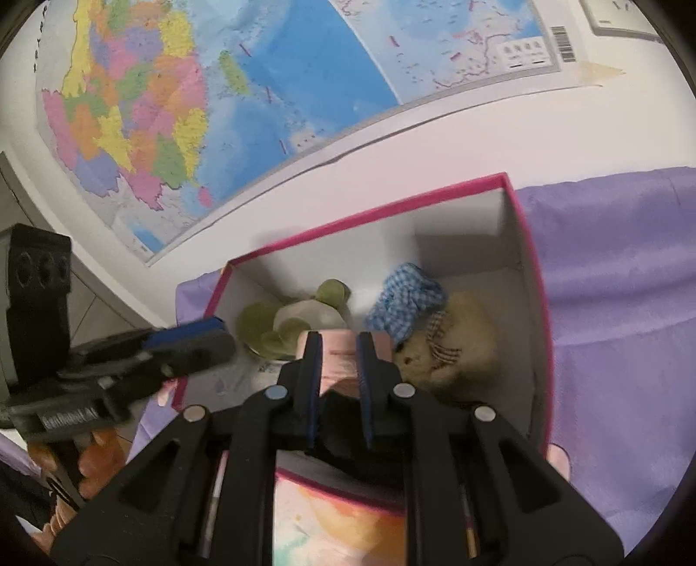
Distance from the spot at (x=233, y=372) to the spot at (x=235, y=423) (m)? 0.227
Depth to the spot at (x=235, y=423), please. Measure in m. 0.065
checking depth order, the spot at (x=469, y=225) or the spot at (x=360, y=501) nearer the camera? spot at (x=360, y=501)
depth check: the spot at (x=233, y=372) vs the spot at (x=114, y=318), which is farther spot at (x=114, y=318)
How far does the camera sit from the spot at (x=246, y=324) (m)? 0.263
